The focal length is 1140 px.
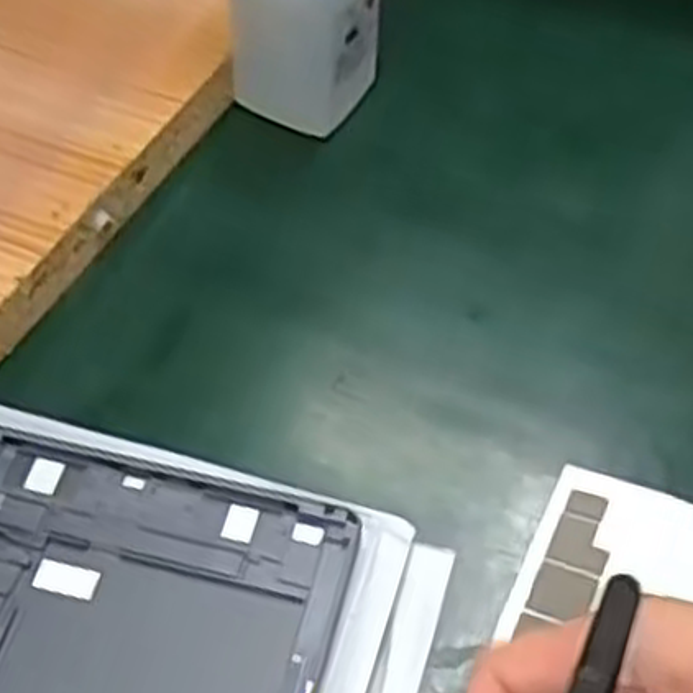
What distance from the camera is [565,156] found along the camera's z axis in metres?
0.55

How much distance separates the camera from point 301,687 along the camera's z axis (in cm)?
35.6

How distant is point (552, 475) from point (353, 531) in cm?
8.1

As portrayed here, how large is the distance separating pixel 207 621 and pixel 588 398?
17.4 cm

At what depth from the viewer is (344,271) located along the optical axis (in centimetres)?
48.7

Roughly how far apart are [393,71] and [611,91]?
10.8 centimetres

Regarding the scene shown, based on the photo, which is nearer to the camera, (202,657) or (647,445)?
(202,657)

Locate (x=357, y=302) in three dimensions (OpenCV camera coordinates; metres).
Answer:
(0.004, -0.017, 0.480)

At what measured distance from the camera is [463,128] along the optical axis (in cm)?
55.6

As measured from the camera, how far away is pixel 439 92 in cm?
56.9

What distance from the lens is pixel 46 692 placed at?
0.36 m

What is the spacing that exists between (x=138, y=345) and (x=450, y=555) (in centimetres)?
15.7

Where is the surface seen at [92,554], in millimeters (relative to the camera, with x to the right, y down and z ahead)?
(-87, 72, 386)

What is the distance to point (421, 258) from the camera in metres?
0.50

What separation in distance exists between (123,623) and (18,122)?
248 millimetres

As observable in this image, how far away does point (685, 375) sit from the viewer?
46.7 centimetres

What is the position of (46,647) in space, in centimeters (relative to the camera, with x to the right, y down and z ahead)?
(-9.8, 9.9, 36.5)

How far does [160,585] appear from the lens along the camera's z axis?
37.9 cm

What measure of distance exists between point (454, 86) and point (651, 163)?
0.10m
